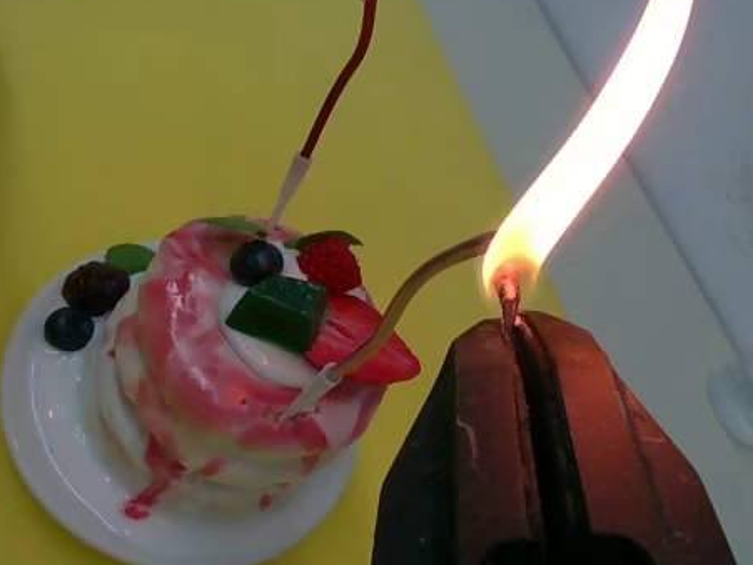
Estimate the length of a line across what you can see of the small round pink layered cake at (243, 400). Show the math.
Real span ≈ 7.8 cm
Edges: (142, 274), (305, 477)
Span in the image = √((305 − 142)² + (477 − 274)²) = 260 px
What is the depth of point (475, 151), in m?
0.47
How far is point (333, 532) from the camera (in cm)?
24.4
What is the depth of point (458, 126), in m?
0.48
